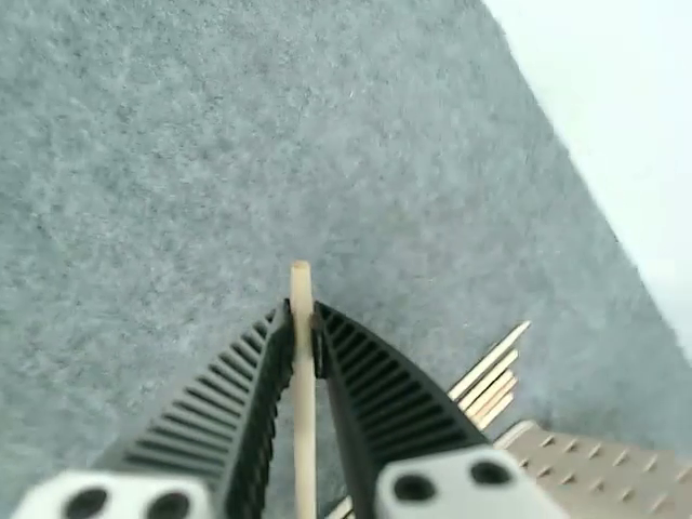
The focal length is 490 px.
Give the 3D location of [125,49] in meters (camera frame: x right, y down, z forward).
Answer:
(-0.105, -0.102, 0.237)

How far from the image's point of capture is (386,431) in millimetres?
88

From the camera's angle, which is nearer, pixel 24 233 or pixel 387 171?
pixel 24 233

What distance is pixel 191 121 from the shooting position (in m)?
0.248

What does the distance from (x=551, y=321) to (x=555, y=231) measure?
6.7 cm

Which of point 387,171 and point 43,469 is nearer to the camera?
point 43,469

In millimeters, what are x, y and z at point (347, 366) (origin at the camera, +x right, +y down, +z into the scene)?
(1, 23, 106)

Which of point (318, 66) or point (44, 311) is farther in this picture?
point (318, 66)

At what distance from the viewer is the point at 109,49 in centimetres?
23.4

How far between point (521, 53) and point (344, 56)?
16.7 centimetres

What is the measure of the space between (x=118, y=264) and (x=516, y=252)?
0.253 m

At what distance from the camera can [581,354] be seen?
35.9cm

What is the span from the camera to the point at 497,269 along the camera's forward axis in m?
0.332

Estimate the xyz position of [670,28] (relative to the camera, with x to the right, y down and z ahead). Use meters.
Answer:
(0.214, -0.151, 0.316)

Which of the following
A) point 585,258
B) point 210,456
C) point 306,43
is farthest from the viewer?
point 585,258

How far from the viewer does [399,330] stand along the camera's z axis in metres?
0.287

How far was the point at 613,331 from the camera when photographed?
1.245 ft

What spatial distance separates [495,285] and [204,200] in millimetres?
197

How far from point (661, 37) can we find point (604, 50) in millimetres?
37

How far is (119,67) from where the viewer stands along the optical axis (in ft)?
0.771

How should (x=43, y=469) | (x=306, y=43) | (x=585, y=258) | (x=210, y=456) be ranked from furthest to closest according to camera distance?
(x=585, y=258) > (x=306, y=43) > (x=43, y=469) > (x=210, y=456)

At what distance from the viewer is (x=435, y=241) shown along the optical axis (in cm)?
31.0

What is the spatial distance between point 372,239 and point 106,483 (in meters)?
0.227
